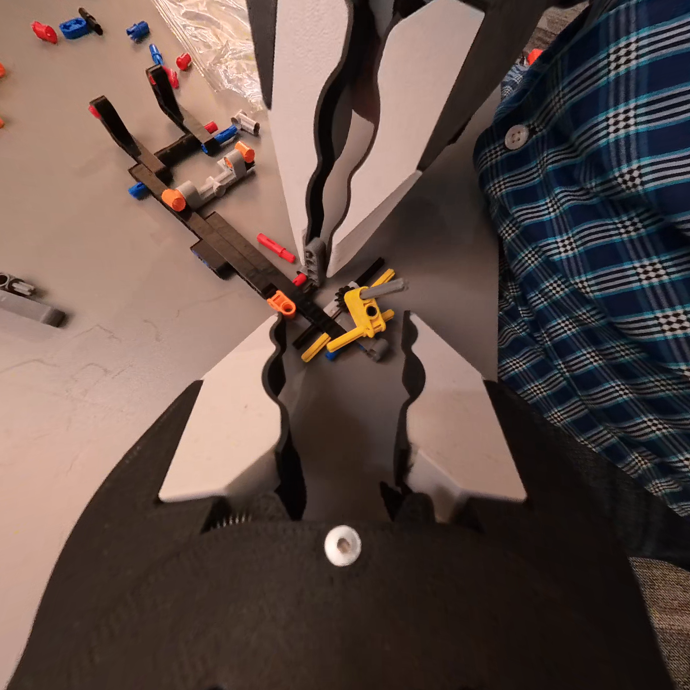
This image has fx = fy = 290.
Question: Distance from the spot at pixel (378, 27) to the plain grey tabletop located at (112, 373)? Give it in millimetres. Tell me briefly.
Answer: Around 181 mm.

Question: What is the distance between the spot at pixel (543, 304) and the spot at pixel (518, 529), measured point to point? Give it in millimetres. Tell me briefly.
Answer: Just about 145 mm.

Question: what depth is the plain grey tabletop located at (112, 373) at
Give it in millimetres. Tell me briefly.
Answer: Looks like 135 mm.

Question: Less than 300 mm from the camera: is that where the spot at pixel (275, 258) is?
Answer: Yes.

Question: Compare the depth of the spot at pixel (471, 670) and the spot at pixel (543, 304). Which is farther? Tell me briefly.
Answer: The spot at pixel (543, 304), by depth.

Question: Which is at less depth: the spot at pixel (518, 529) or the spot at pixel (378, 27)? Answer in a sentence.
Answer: The spot at pixel (518, 529) sits closer.

